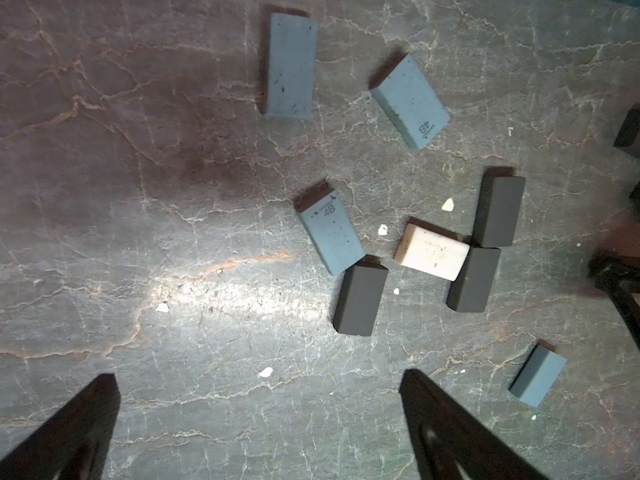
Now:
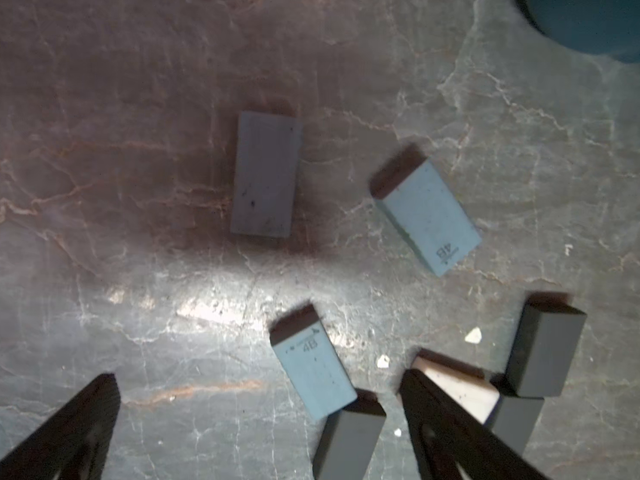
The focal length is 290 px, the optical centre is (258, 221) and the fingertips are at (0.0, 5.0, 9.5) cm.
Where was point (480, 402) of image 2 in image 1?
[456, 253]
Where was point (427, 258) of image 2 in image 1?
[412, 134]
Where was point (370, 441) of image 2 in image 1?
[377, 293]
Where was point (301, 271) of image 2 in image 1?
[318, 154]
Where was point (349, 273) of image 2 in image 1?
[354, 154]
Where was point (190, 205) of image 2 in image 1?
[230, 99]
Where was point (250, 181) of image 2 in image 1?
[280, 70]
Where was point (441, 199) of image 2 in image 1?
[420, 85]
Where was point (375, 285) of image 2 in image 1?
[374, 164]
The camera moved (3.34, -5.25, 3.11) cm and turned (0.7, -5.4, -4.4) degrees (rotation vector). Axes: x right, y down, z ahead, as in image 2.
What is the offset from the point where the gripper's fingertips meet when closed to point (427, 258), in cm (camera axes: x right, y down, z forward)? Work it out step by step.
Same point in image 1: (412, 134)
Lens distortion: small, but non-square pixels can throw off triangulation
Depth by eye ≈ 12.7 cm
Right of the camera = (x - centre x) * depth / focal length = (427 - 258) * 12.7 / 290 = 7.4 cm
Down from the camera = (y - centre y) * depth / focal length = (258 - 221) * 12.7 / 290 = 1.6 cm
Offset = (right, down, depth) - fingertips = (7.4, 1.6, 12.7) - (0.0, 5.0, 9.5) = (7.4, -3.4, 3.2) cm
Would the fingertips close on that exact spot? no
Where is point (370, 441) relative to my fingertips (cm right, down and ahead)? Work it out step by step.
Same point in image 1: (377, 293)
Lens distortion: small
Corrected for the turn = (377, 293) rotated by (-0.7, 5.4, 4.4) degrees = (404, 310)
Shift in y = 310 - 441 = -131 px
Pixels from centre = 310 - 221 = 89 px
Depth = (focal length * move down - pixels from centre * move ahead) / shift = (290 * (-5.25) - 89 * 3.11) / (-131) = (-1522.5 - 276.79) / (-131) = -1799.29 / (-131) = 13.7 cm
Right of the camera ≈ 5.3 cm
Down from the camera ≈ 9.7 cm
Offset = (right, down, depth) - fingertips = (5.3, 9.7, 13.7) - (0.0, 5.0, 9.5) = (5.3, 4.7, 4.2) cm
Would the fingertips close on that exact spot? no
